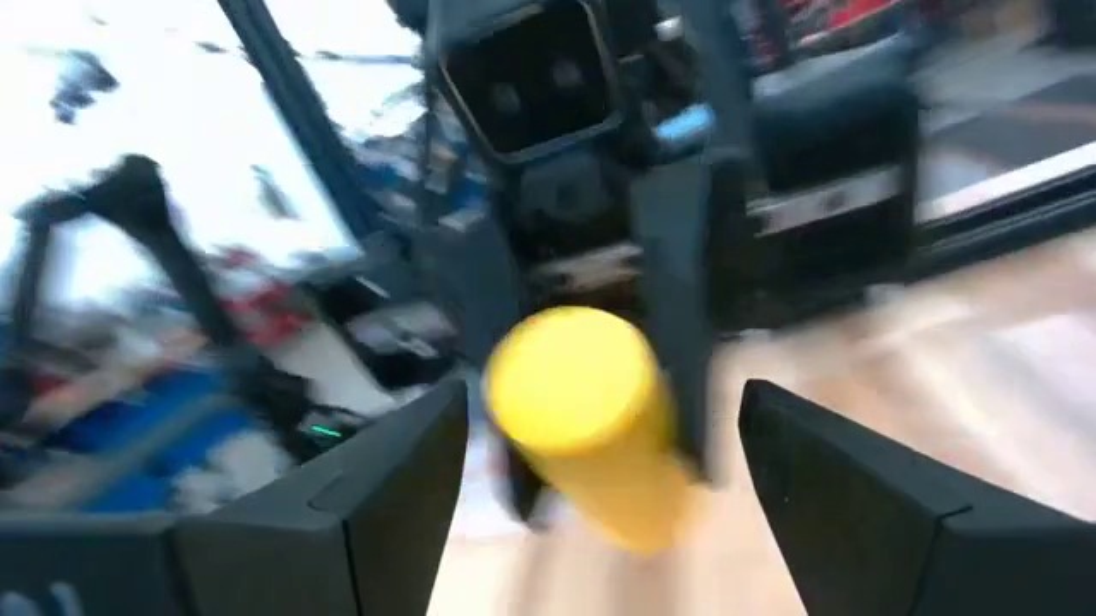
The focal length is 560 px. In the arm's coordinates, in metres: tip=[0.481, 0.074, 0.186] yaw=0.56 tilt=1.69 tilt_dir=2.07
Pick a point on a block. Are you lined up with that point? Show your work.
Block: pixel (583, 416)
Spot straight below the gripper: (609, 407)
Offset right in the picture ≈ -0.004 m
Offset up in the picture ≈ -0.013 m
Picture right, in the arm's axes = (cos(yaw), sin(yaw)) = (cos(0.56), sin(0.56)) = (0.847, 0.531)
Picture up, in the arm's axes = (-sin(yaw), cos(yaw)) = (-0.531, 0.847)
Move = offset right × picture right + offset up × picture up = -0.004 × (0.847, 0.531) + (-0.013) × (-0.531, 0.847) = (0.004, -0.013) m
New position = tip + move = (0.481, 0.074) + (0.004, -0.013) = (0.485, 0.061) m
Distance to move = √(0.004² + (-0.013)²) = 0.014 m
Lined up (within 0.02 m)? 0.014 < 0.02, so yes
